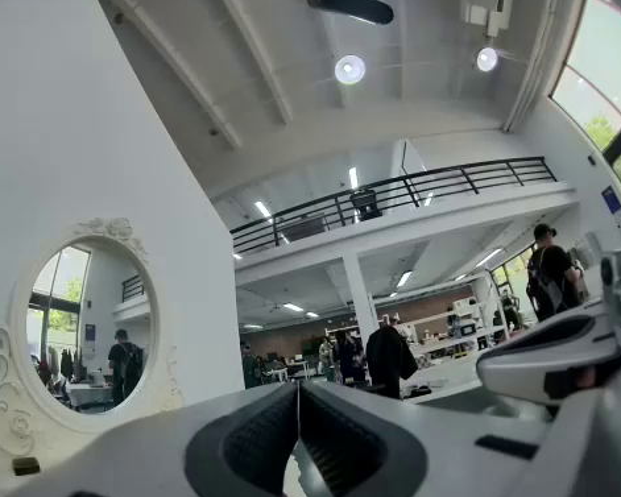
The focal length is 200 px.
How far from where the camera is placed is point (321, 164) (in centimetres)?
476.9

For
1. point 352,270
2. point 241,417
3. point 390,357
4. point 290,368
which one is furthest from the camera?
point 290,368

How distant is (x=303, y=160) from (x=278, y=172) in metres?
0.619

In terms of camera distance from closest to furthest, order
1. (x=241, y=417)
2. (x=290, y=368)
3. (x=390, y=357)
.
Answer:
(x=241, y=417)
(x=390, y=357)
(x=290, y=368)

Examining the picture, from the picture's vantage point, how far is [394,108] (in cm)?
403.6

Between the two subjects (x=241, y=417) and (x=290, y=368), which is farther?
(x=290, y=368)

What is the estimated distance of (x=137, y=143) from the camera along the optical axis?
29.20 inches

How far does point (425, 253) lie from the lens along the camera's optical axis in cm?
372.7

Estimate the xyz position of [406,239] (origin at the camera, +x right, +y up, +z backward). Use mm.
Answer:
(1470, 169, -2933)

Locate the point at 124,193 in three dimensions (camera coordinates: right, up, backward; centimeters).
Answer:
(-73.6, 25.6, -61.3)

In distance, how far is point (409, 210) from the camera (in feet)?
9.873

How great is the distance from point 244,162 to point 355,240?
3.212 meters

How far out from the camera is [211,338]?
926 mm

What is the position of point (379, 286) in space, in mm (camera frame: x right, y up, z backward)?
(1850, -991, -5131)

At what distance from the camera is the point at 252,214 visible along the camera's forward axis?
5.581m

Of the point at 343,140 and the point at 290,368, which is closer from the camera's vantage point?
the point at 343,140

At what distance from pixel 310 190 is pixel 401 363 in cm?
472.4

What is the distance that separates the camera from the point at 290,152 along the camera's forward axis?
4.344 metres

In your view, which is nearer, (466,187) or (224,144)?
(466,187)

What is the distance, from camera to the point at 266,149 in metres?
4.362

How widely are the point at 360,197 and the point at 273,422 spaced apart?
12.423 ft

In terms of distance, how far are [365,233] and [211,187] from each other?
377.2 centimetres

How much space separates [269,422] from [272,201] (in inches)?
220.95
